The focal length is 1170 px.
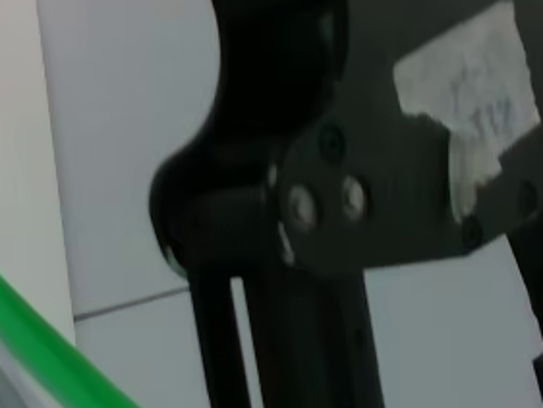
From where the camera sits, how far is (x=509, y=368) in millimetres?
491

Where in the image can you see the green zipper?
(89, 391)

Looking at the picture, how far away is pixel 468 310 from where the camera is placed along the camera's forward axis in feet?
1.668

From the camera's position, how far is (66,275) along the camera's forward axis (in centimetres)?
57.4

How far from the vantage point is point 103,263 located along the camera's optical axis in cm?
56.9

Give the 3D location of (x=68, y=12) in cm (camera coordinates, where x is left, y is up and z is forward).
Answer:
(11.5, 10.9, 66.4)

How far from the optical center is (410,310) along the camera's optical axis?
514 millimetres

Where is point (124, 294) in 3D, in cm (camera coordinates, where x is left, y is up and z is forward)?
(7.0, -4.4, 55.7)

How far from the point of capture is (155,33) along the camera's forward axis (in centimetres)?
64.1

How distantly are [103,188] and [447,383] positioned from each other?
207 millimetres

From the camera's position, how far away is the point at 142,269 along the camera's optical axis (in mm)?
564

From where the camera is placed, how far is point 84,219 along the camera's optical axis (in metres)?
0.586
